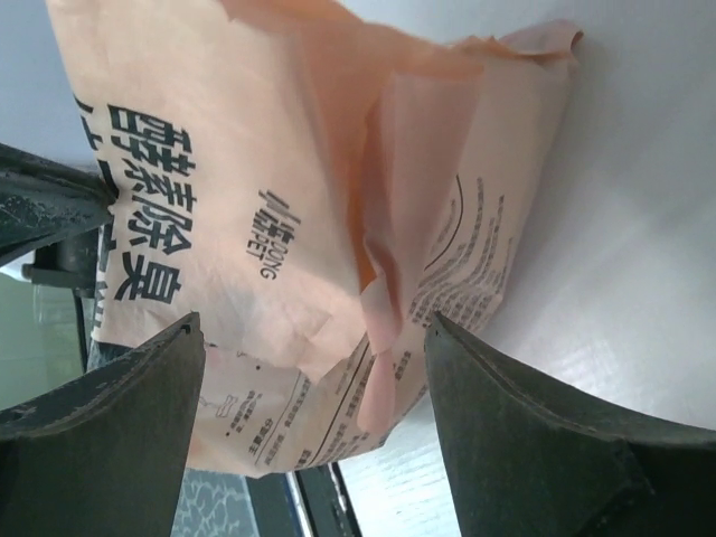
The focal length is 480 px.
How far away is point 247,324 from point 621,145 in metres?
0.163

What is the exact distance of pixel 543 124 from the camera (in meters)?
0.195

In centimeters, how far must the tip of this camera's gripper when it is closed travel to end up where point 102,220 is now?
8.1

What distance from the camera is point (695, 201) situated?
0.174 m

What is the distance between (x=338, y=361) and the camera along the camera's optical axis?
21.3 centimetres

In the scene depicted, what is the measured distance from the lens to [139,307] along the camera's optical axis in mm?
189

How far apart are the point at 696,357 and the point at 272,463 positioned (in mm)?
176

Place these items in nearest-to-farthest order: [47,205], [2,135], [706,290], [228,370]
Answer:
1. [47,205]
2. [706,290]
3. [228,370]
4. [2,135]

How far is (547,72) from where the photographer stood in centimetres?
19.3

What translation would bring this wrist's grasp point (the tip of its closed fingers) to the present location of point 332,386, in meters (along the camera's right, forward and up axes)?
(0.001, 0.074, -0.038)

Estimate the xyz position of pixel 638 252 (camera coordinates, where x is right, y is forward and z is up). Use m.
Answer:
(0.104, 0.187, 0.006)

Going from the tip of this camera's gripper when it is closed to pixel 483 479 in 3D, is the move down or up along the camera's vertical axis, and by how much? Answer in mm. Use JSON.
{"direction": "down", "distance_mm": 26}

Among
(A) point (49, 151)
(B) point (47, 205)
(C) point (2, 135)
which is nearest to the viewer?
(B) point (47, 205)

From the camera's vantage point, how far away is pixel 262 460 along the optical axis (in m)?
0.225

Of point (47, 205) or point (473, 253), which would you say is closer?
point (47, 205)

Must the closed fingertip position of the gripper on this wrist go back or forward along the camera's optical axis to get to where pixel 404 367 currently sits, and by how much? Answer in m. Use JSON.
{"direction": "forward", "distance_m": 0.058}

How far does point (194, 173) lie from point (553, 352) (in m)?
0.161

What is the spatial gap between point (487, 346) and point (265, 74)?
3.33 inches

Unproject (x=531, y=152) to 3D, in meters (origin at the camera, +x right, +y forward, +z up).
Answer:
(0.068, 0.195, 0.045)

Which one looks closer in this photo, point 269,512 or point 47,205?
point 47,205

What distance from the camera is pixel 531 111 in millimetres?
188

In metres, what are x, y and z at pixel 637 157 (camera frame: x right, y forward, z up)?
(0.104, 0.188, 0.042)

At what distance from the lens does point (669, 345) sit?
0.586 ft

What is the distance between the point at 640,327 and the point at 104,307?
205 millimetres

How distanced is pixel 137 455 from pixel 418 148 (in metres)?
0.105

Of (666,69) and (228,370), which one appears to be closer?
(666,69)

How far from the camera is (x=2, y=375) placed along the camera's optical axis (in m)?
1.330
